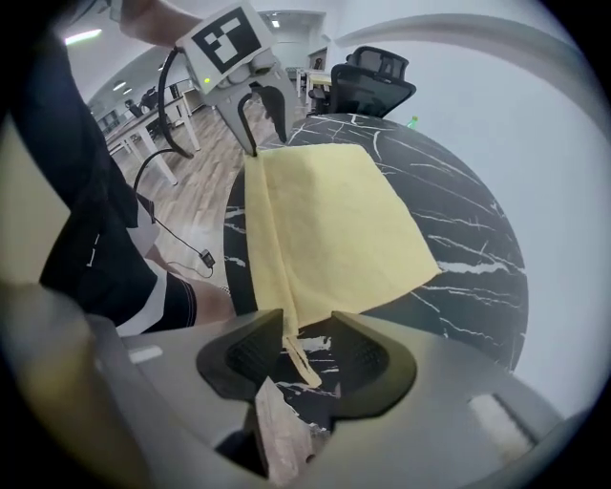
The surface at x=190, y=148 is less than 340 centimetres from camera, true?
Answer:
Yes
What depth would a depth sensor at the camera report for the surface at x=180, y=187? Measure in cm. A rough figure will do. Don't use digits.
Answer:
One hundred fifteen centimetres
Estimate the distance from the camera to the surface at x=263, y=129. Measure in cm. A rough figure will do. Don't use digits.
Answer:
One hundred seventy-five centimetres
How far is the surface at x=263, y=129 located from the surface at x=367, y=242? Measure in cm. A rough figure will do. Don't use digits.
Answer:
Two hundred forty centimetres
